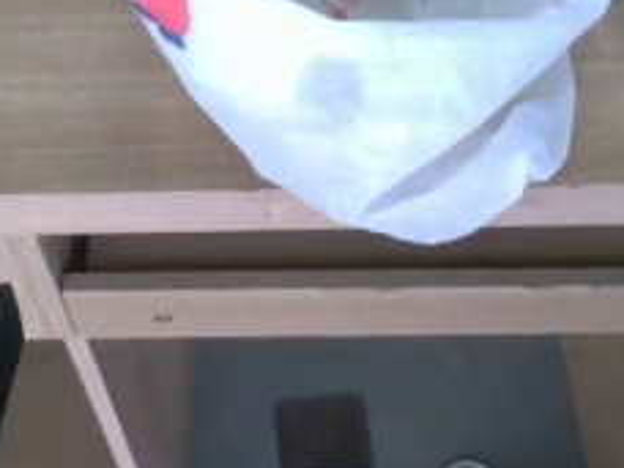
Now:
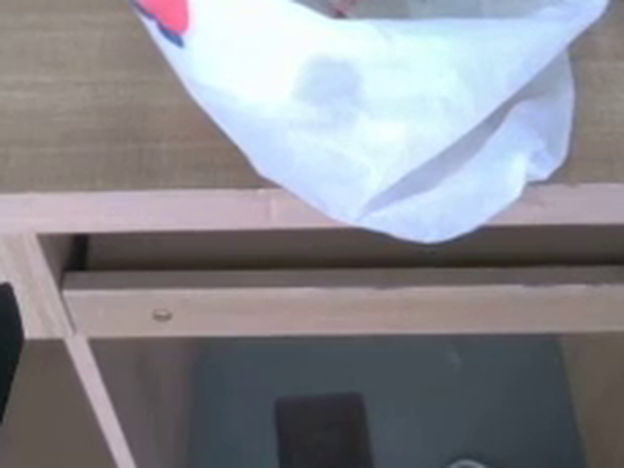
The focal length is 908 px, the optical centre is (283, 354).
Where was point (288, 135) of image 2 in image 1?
[289, 136]
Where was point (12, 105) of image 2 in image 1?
[12, 106]
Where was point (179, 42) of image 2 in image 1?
[179, 43]
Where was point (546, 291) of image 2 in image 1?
[547, 292]
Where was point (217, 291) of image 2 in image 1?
[218, 292]
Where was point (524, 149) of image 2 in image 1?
[525, 150]
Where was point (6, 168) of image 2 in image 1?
[7, 169]
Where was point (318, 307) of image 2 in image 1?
[319, 308]
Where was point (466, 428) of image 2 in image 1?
[467, 428]
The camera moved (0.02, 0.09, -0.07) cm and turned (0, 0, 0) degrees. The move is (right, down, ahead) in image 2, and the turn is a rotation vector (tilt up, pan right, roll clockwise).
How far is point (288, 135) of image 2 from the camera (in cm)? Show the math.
Match in image 1: (289, 136)
Lens distortion: small
With the camera's turn undone = (289, 136) rotated by (0, 0, 0) degrees = (289, 136)
Shift in x = 289 − 288 = 1 px, too small to triangulate
Depth by eye ≈ 37.5 cm
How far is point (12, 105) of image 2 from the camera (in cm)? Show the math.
Match in image 1: (12, 106)
Lens distortion: small
With the camera's turn undone = (12, 106) rotated by (0, 0, 0) degrees = (12, 106)
Shift in y = 106 − 105 = 1 px, too small to triangulate
Depth by eye ≈ 45.9 cm
